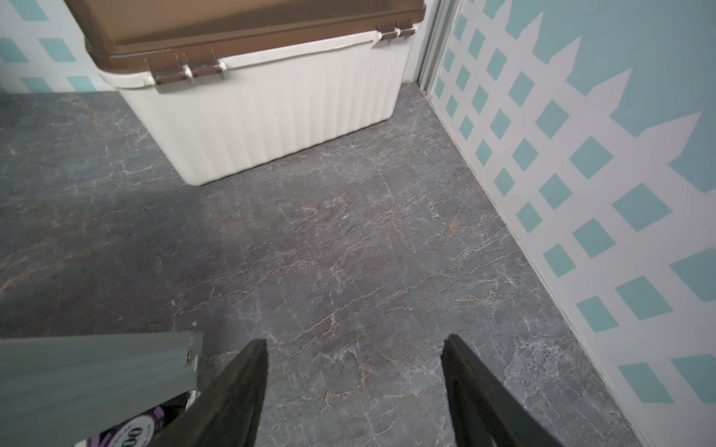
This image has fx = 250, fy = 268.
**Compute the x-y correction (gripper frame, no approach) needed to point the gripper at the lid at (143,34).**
Left: 0.162 m, up: 0.119 m.

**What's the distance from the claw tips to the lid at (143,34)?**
Around 0.259 m.

